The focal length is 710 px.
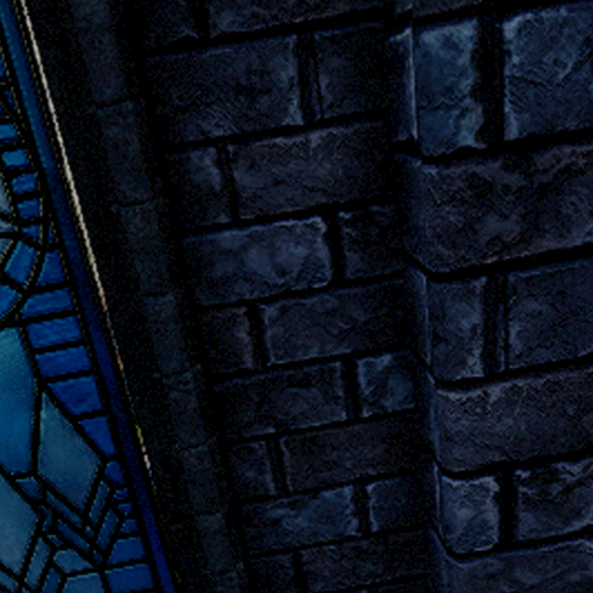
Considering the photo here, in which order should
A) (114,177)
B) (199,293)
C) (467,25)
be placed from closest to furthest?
(467,25) < (114,177) < (199,293)

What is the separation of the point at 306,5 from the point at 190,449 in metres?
1.03

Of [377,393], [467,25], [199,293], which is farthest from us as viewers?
[377,393]

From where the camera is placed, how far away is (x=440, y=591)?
194 centimetres

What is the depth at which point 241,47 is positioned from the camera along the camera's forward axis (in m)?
1.70

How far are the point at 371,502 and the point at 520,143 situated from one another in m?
1.03

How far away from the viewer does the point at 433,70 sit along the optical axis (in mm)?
1493

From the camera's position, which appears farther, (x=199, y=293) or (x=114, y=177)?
(x=199, y=293)

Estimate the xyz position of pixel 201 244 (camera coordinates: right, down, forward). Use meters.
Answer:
(-0.23, -0.11, 1.78)

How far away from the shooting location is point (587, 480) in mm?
1751

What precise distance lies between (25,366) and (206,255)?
68 centimetres

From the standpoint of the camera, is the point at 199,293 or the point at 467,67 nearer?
the point at 467,67

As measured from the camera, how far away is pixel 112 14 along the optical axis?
1.57 meters

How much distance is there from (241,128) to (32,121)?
0.57 m

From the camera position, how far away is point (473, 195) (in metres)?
1.56

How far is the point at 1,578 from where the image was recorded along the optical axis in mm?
2175

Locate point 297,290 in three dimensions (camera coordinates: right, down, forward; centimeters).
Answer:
(0, 0, 184)

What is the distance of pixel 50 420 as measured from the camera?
6.82 ft

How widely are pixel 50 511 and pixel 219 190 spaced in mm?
1155

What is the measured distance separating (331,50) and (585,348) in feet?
2.87

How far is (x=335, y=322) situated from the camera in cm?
187

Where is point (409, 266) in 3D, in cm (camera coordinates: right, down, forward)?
(27, -5, 179)
